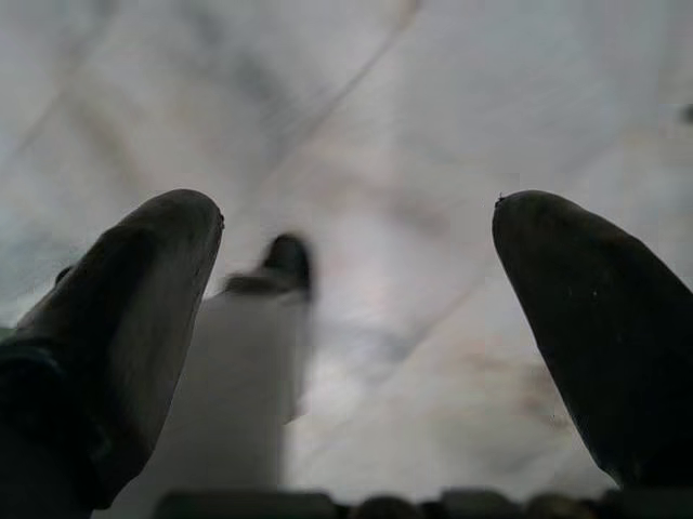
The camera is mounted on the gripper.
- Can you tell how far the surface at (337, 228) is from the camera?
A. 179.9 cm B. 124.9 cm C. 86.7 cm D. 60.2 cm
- D
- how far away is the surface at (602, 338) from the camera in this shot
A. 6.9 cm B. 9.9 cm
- A
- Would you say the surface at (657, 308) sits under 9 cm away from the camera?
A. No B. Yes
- B
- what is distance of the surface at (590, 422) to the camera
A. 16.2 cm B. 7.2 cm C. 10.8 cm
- B
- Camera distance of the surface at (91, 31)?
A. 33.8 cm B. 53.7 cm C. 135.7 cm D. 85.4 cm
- B
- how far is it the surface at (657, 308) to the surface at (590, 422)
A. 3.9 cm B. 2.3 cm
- B
